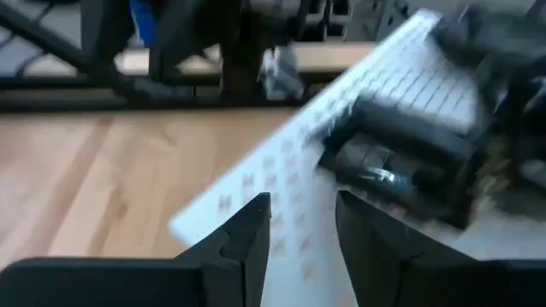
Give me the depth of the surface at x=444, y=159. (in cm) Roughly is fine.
11 centimeters

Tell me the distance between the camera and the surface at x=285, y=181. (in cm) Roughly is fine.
12 centimeters

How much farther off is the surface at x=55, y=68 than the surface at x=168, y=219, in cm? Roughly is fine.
15 centimeters

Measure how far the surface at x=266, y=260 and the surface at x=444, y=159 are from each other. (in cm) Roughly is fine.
8 centimeters

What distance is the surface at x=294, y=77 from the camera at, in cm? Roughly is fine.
37 centimeters

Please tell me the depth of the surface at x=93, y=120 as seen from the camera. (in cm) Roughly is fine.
36 centimeters

